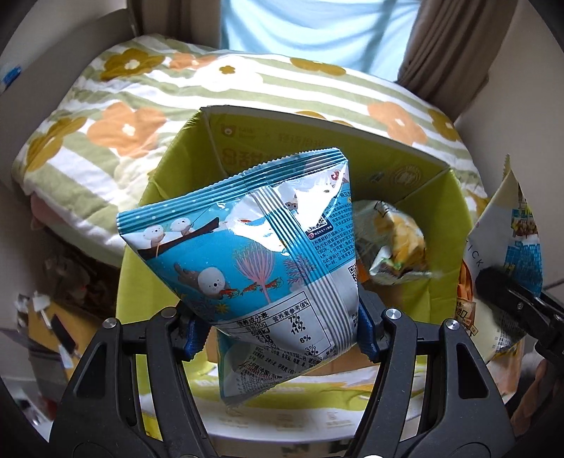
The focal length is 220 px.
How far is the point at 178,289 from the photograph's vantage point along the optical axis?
71mm

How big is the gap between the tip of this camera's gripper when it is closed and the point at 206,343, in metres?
0.138

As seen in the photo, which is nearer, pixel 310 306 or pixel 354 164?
pixel 310 306

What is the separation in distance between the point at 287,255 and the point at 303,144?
6.46 inches

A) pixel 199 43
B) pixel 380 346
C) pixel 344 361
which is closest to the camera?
pixel 380 346

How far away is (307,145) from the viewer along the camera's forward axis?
0.215 meters

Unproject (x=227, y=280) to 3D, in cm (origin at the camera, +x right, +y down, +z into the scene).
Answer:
(-1.9, 2.2, 7.0)

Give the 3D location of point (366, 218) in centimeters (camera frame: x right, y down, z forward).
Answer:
(9.0, 0.2, 22.1)

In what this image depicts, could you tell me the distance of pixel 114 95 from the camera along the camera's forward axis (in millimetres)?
512

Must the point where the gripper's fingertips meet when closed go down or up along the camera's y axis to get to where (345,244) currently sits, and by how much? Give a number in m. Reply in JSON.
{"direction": "up", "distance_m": 0.024}

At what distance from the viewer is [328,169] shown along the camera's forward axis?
0.099 metres

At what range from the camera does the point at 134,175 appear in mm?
452

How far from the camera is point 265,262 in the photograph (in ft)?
0.244

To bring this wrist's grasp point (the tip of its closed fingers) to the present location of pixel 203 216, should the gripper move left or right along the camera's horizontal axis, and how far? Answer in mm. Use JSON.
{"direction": "left", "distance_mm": 29}

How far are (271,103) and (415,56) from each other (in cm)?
92.0

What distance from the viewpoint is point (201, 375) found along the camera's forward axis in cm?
14.8

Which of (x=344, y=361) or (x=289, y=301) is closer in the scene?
(x=289, y=301)

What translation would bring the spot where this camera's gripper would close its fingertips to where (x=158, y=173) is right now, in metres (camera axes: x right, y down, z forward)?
(-0.091, -0.067, 0.011)

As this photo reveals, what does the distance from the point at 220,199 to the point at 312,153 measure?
0.050 metres

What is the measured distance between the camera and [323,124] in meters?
0.192

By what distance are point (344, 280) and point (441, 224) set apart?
21.9 centimetres

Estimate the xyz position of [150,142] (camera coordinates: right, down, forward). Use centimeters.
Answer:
(-38.1, -21.6, 51.9)

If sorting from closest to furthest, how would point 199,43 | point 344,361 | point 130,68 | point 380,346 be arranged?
point 380,346, point 344,361, point 130,68, point 199,43

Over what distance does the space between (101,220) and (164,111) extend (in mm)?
414

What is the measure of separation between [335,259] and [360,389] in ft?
0.548

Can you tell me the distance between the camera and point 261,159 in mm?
235
